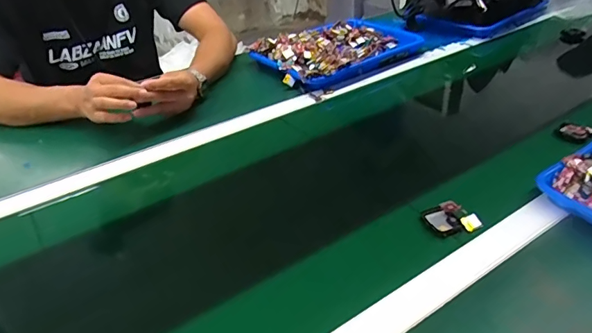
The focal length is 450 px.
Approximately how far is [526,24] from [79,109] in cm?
106.5

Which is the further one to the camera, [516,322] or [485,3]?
[485,3]

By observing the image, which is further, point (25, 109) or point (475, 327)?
point (25, 109)

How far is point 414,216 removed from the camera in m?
0.556

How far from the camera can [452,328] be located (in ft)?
1.321

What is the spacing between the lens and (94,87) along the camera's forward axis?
70.8 cm

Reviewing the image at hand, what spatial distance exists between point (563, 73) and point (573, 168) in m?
1.481

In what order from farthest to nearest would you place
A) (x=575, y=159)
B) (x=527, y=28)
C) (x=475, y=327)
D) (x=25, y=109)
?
(x=527, y=28), (x=25, y=109), (x=575, y=159), (x=475, y=327)

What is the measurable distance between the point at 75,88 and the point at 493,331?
0.706 meters

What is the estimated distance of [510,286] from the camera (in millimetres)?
440

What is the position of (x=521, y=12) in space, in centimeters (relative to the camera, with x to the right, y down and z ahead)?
(56.1, -38.3, 111.6)

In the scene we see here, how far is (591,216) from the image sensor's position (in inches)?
20.44

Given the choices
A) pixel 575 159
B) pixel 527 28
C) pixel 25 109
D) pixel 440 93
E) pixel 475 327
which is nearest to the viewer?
pixel 475 327

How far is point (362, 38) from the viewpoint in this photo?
3.370 ft

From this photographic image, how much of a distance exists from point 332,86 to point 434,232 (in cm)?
40.1

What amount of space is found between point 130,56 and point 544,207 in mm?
921

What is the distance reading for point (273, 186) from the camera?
1.432 meters

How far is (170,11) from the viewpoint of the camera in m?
1.063

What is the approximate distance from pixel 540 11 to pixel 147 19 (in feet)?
3.267

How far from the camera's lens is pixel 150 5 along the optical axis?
1048 mm

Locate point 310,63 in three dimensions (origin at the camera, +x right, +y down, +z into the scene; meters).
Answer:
(0.030, -0.205, 0.895)

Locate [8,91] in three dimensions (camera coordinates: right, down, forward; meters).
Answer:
(-0.507, -0.133, 0.793)
